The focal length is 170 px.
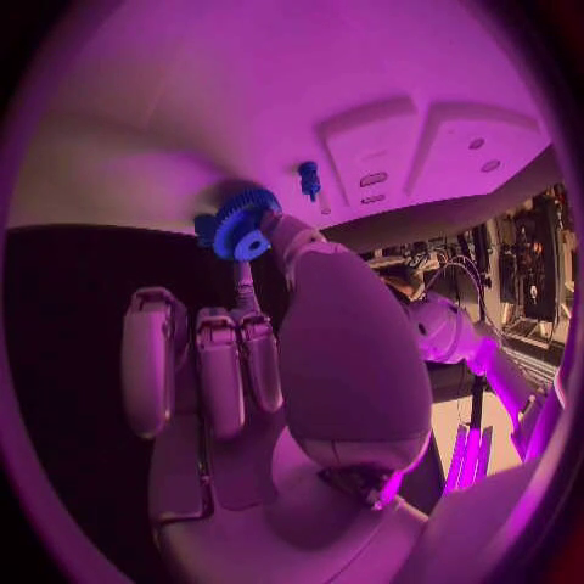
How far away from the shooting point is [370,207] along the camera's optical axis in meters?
0.17

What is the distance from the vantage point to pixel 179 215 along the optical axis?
12.3cm

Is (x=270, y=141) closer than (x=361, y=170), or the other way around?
(x=270, y=141)

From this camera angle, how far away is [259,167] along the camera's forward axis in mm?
96

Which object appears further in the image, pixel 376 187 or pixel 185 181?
pixel 376 187

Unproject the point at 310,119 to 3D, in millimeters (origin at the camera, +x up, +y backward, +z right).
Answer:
(69, -65, 12)

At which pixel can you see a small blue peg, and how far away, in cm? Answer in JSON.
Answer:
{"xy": [309, 179], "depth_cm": 10.2}

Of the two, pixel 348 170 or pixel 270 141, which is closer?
pixel 270 141

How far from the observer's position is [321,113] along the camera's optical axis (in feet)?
0.20

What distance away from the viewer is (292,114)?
61 millimetres

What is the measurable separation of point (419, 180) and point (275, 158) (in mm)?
131

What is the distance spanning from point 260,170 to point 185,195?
0.06m

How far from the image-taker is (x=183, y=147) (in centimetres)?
6.2

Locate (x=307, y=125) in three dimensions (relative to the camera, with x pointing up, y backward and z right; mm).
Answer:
(69, -68, 10)

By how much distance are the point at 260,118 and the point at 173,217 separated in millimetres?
110

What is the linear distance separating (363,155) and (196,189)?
114mm

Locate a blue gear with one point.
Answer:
(245,223)

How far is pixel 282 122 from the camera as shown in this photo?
2.54 inches

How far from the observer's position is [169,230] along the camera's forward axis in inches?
5.58
